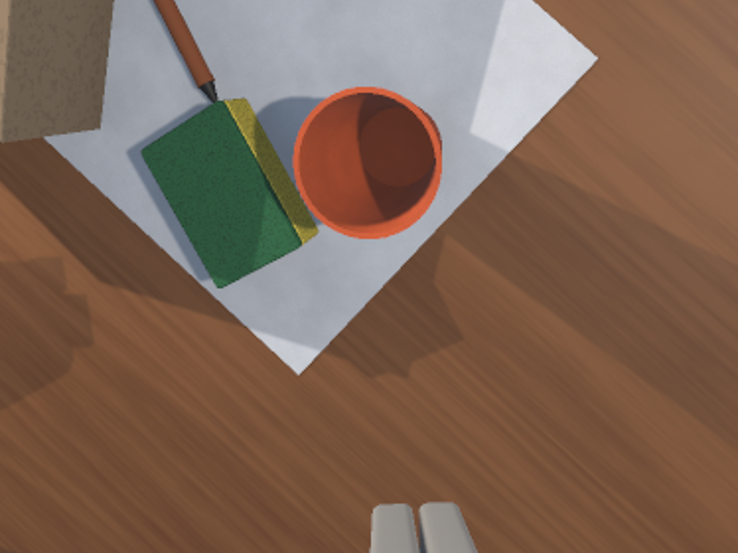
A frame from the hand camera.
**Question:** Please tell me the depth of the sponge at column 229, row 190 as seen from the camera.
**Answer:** Approx. 0.426 metres.

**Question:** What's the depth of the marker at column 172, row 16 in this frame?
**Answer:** Approx. 0.435 metres.

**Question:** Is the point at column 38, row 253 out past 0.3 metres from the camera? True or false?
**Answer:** True.

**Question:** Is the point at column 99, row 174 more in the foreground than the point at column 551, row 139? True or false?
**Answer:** False.

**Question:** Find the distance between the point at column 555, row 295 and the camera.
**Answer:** Approx. 0.441 metres.

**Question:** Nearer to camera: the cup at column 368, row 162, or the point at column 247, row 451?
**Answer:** The cup at column 368, row 162.

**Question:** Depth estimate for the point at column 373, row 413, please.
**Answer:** Approx. 0.491 metres.

